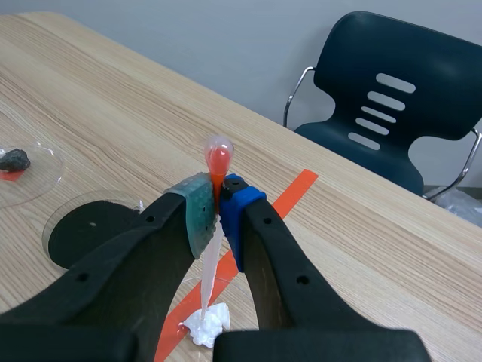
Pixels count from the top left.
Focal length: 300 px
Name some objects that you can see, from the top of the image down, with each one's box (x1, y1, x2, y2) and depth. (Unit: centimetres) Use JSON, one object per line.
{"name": "dark green chair", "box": [284, 11, 482, 199], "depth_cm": 84.1}
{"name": "clear petri dish", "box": [0, 144, 63, 208], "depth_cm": 30.9}
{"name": "black rock", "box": [0, 149, 31, 172], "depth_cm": 29.1}
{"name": "orange tape strip", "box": [154, 170, 318, 362], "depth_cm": 21.2}
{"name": "orange tape strip", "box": [0, 170, 25, 182], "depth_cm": 29.4}
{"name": "clear plastic bag", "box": [435, 189, 482, 227], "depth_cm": 141.2}
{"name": "clear petri dish", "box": [41, 190, 144, 271], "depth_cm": 26.9}
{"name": "clear petri dish", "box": [165, 273, 258, 362], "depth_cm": 24.3}
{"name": "white crumpled lump", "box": [183, 303, 230, 348], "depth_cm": 20.6}

